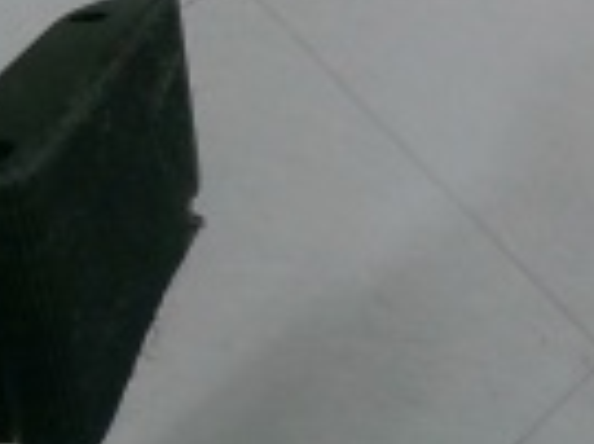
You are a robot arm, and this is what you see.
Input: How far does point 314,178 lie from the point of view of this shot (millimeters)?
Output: roughly 154 mm
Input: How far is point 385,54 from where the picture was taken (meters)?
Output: roughly 0.164 m
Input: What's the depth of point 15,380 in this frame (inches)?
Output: roughly 3.2 in
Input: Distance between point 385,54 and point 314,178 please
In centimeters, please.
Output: roughly 2.7 cm
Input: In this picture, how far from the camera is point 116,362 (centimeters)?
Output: roughly 9.2 cm
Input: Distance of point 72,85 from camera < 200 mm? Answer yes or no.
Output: yes
